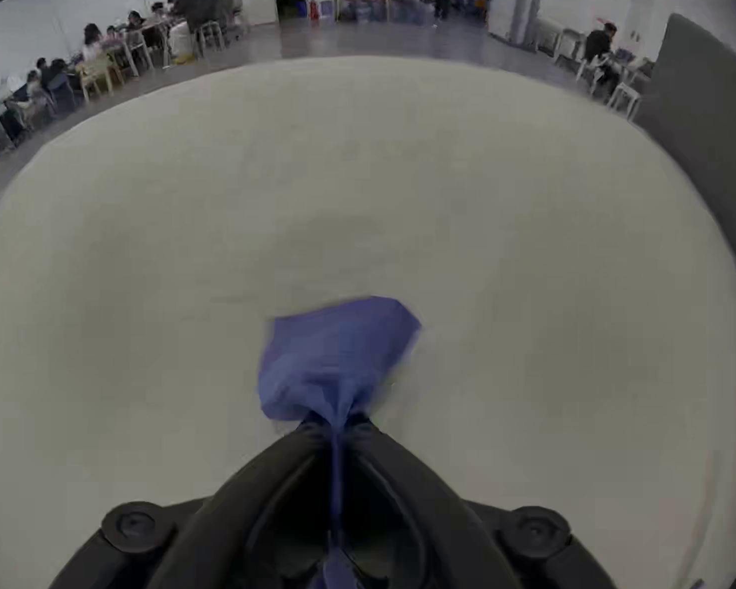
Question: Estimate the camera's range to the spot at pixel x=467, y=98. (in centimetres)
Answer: Somewhere near 38.3 cm.

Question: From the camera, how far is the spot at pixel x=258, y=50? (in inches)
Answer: I'd say 91.6 in.

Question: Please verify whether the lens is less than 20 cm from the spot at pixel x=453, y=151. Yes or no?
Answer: no

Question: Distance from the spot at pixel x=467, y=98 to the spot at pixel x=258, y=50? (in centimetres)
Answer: Around 346.7 cm.

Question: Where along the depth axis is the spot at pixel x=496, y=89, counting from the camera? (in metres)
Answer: Approximately 0.437 m.

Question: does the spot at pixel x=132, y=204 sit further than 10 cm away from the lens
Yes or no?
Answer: yes

